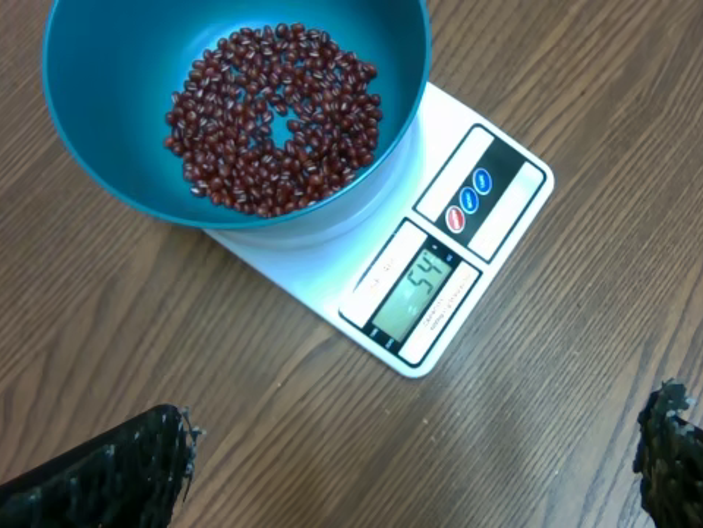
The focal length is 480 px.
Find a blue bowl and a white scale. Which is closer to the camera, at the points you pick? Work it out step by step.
Blue bowl: pixel (122, 44), depth ≈ 23.6 cm
White scale: pixel (390, 258), depth ≈ 27.0 cm
Comparison: 23.6 < 27.0
Closer: blue bowl
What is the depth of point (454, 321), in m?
0.271
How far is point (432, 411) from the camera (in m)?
0.276
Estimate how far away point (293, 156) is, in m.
0.258
